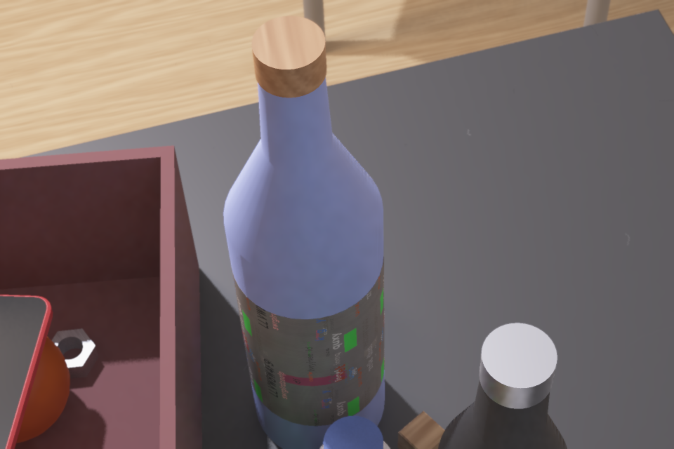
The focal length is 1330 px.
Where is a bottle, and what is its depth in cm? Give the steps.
Position in the image: (306, 251)
Edge pixels: (226, 233), (383, 230)
Span in the image = sqrt((383 - 226)**2 + (233 - 230)**2) = 157 px
Real span ~ 7.3 cm
Depth = focal length * real span / span in the image = 1330 * 7.3 / 157 = 61.8 cm
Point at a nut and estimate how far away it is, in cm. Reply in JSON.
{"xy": [80, 342], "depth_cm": 79.8}
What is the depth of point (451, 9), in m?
1.933
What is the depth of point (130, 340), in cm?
80.8
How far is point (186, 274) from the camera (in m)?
0.756
